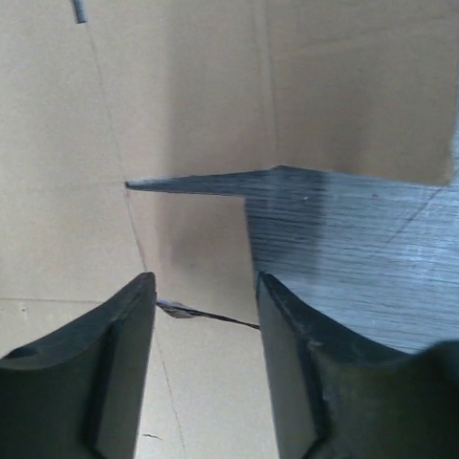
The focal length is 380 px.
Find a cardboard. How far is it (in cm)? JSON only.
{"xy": [220, 86], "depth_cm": 13.3}
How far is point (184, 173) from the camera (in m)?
0.150
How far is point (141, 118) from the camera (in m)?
0.146
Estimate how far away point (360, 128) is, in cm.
12.6
